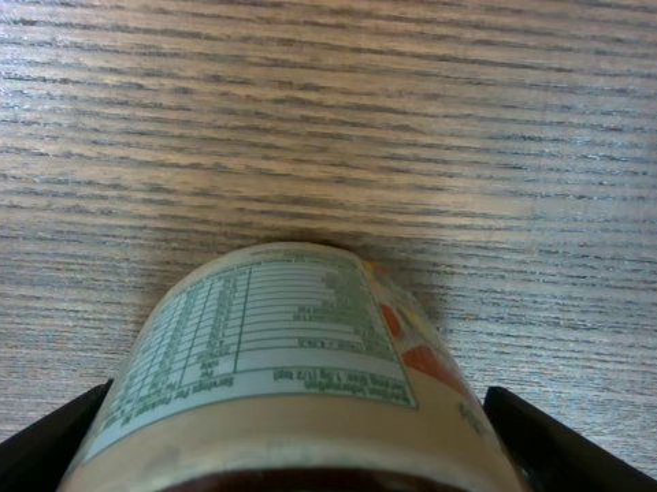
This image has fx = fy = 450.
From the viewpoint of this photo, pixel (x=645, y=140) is 9.5 centimeters away.
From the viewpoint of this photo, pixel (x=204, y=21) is 7.8 centimeters away.
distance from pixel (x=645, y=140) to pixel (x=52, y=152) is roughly 12.0 centimeters
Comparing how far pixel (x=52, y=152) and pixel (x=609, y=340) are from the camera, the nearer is pixel (x=52, y=152).
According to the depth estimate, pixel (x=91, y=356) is 10.0 centimeters from the camera.
